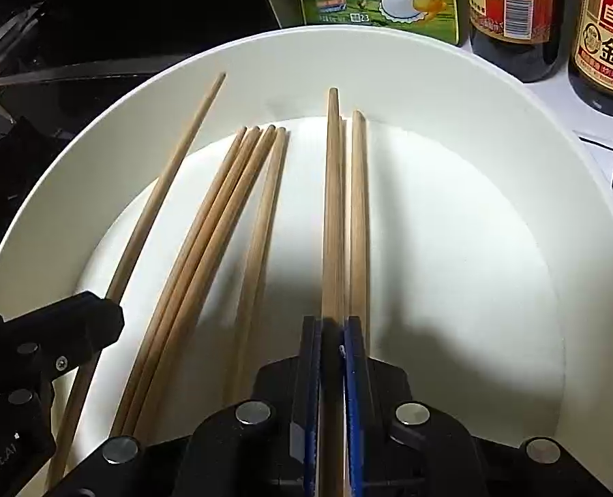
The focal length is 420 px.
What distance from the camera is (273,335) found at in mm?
180

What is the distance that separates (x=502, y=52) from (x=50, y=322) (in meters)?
0.28

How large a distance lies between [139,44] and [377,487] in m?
0.44

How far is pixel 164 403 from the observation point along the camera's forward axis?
0.584 feet

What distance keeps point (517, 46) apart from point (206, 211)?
208mm

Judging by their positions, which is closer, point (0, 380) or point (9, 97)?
point (0, 380)

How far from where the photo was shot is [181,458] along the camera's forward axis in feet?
0.24

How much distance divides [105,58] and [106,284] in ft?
1.08

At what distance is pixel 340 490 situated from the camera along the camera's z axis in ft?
0.34

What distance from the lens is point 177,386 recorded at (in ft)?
0.59

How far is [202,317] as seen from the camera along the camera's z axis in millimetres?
194

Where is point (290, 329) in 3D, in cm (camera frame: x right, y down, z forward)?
(-0.7, 3.5, 17.9)

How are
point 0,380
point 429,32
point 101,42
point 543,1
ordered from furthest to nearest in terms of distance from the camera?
point 101,42, point 429,32, point 543,1, point 0,380

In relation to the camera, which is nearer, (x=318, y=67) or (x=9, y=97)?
(x=318, y=67)

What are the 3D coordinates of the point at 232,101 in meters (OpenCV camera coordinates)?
(-0.043, -0.084, 0.228)

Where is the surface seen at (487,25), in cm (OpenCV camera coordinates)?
(10.8, -13.5, 21.1)

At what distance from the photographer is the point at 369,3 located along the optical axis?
0.26m

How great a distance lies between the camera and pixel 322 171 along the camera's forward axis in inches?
8.41

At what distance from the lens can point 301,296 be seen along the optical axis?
0.18 metres

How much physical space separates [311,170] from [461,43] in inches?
6.41

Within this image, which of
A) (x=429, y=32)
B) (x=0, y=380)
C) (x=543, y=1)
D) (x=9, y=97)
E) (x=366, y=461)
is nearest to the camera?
(x=366, y=461)

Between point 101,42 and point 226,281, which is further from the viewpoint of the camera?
point 101,42

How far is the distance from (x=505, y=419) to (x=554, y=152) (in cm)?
10.0
